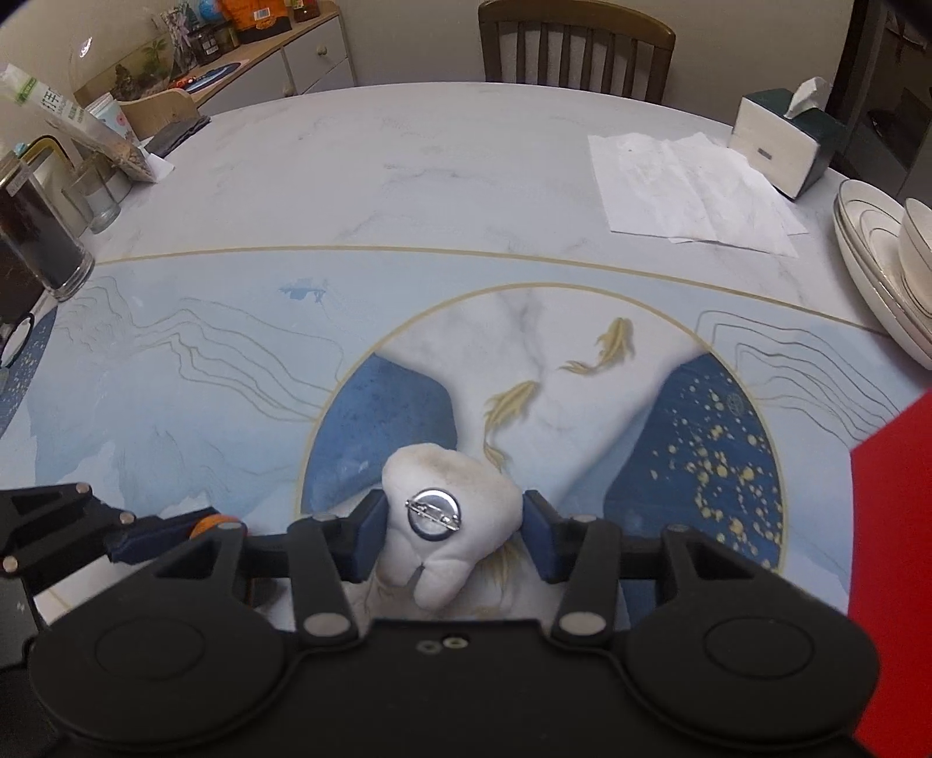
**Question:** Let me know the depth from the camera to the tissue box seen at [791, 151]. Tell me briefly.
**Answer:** Around 24.7 centimeters.

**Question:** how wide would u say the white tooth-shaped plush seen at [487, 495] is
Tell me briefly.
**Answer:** Maybe 4.0 centimeters.

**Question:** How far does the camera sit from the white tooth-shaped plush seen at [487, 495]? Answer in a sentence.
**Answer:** I'd say 13.1 centimeters.

